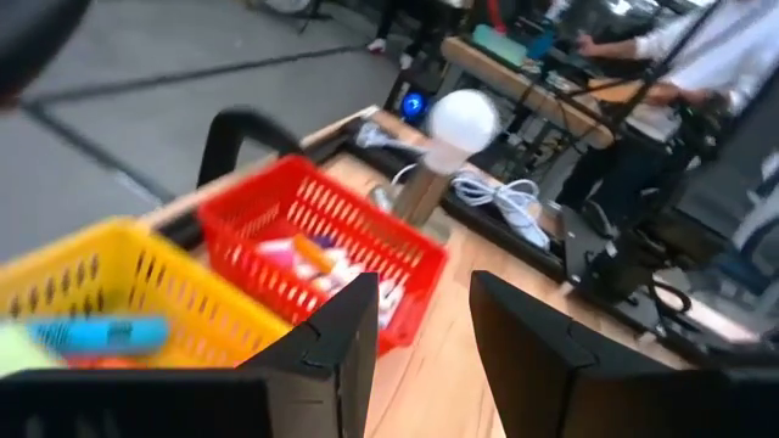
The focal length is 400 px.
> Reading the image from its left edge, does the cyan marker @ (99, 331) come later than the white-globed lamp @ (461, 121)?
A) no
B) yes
A)
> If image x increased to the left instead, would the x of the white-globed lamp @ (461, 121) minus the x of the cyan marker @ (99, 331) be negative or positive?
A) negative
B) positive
A)
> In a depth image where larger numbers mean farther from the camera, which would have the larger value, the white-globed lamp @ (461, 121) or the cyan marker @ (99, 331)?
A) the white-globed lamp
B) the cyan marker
A)
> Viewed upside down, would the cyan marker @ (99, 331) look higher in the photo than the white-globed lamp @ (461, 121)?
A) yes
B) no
A)
